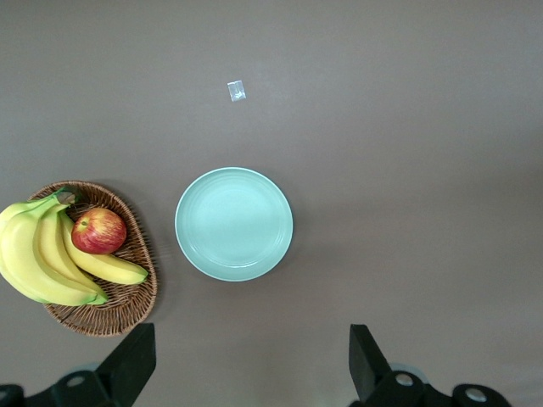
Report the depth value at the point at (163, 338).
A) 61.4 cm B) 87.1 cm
A
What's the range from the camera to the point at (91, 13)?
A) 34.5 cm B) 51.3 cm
B
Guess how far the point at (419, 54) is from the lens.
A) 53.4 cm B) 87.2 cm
A
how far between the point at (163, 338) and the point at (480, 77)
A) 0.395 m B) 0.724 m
B
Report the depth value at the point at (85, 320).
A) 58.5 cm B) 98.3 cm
A
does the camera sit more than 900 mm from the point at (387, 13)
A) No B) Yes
A
